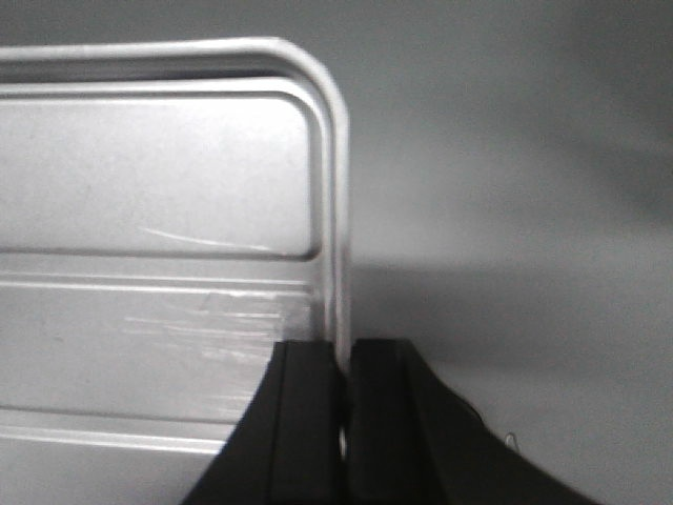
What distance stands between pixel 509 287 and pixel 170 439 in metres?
0.969

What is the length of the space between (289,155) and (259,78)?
0.059ft

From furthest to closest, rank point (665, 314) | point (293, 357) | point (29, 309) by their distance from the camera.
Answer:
point (665, 314), point (29, 309), point (293, 357)

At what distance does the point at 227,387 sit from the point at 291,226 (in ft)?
0.149

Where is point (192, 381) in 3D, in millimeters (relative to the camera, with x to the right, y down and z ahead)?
(-36, 37, 132)

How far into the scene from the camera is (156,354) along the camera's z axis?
13.1 cm

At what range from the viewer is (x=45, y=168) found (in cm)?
12.3

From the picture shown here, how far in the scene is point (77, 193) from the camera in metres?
0.123

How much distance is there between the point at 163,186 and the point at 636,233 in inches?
42.41

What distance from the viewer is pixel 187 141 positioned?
0.383 ft

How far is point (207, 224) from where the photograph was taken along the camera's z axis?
12.1cm

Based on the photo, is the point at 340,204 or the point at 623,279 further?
the point at 623,279

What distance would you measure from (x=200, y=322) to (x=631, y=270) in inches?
41.83

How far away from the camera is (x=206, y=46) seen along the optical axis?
0.110m

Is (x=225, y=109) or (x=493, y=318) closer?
(x=225, y=109)

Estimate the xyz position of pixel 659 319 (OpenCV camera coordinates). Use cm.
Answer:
(61.3, 15.9, 99.2)

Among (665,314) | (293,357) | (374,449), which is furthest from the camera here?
(665,314)

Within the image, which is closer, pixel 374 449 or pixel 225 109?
pixel 374 449

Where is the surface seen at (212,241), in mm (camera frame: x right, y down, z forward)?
(-29, 1, 122)

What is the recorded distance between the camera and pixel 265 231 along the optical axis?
120 mm

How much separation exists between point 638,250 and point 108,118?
1.090m

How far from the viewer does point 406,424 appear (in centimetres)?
8.5

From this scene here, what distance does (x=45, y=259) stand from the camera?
5.08 inches
